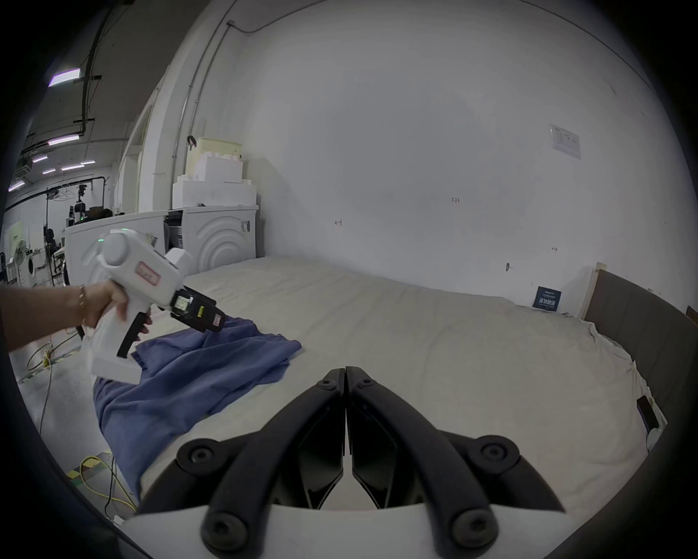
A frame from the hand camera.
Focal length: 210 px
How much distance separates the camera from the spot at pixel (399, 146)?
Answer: Roughly 37.2 inches.
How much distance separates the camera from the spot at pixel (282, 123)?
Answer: Roughly 46.7 inches.
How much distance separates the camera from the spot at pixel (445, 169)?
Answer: Roughly 34.9 inches.
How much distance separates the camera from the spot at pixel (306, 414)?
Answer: Roughly 2.5 inches.
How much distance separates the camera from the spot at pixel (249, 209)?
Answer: Roughly 48.5 inches.
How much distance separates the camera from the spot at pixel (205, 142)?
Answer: Roughly 37.2 inches.
